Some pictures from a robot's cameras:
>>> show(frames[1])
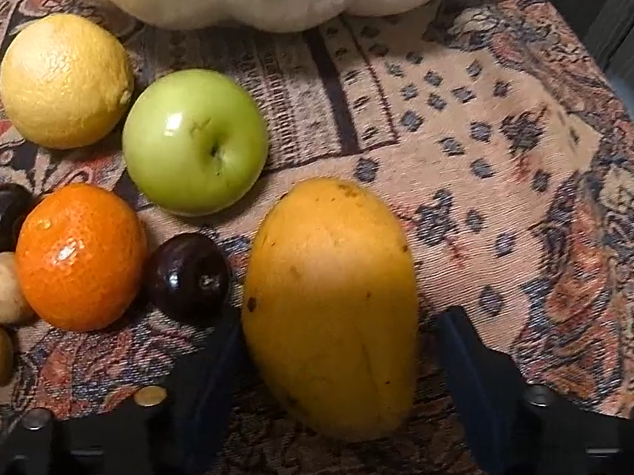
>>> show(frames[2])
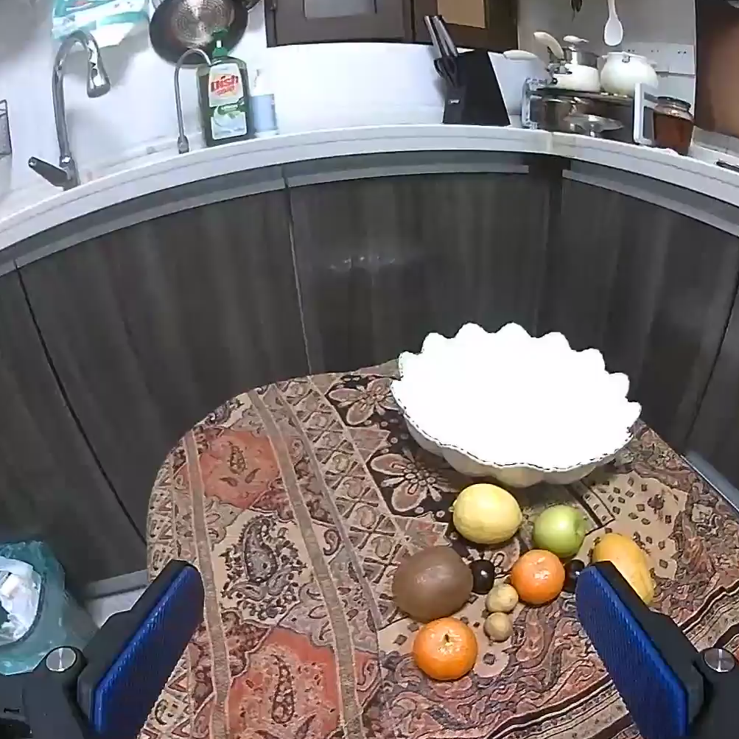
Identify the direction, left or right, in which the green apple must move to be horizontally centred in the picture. Left.
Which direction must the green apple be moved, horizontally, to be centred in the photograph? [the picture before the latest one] Right.
